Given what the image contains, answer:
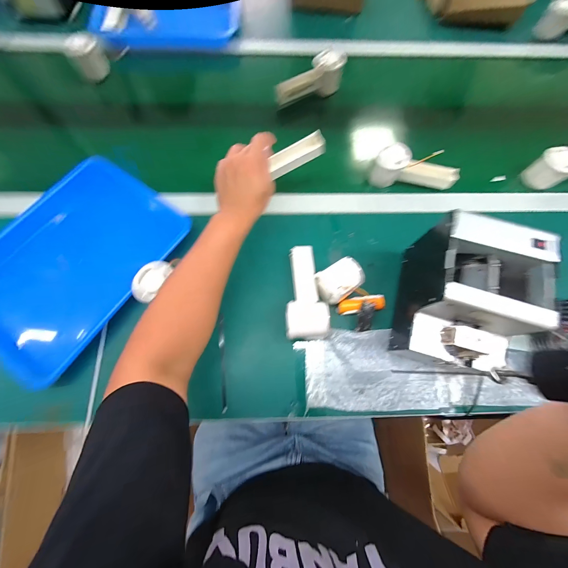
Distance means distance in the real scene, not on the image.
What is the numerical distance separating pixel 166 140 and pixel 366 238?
0.58 metres

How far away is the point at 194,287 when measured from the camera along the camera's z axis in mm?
310

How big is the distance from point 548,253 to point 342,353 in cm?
28.6

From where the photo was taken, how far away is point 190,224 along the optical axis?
439 mm

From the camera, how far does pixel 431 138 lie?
1352 millimetres

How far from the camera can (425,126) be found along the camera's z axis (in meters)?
1.36

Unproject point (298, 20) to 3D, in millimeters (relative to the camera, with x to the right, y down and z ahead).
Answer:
(39, -695, 686)

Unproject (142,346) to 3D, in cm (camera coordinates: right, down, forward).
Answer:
(-14.5, 6.4, 26.5)

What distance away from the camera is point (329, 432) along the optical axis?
534 millimetres

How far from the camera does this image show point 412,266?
0.42 meters

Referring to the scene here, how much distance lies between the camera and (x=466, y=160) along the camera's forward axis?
1200 mm

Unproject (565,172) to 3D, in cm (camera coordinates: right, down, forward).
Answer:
(51.4, -20.4, 47.5)

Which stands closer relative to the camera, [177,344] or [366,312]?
[177,344]

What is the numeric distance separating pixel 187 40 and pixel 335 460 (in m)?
1.01

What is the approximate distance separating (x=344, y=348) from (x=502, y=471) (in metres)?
0.21

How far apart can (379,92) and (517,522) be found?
6.418 ft

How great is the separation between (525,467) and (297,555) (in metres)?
0.21

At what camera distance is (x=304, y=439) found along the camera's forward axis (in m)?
0.51

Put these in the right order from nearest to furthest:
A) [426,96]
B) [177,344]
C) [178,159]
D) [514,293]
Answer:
[177,344]
[514,293]
[178,159]
[426,96]

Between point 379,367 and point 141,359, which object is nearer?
point 141,359

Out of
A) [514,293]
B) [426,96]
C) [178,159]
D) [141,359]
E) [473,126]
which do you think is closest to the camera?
[141,359]

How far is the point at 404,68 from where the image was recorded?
1.47m
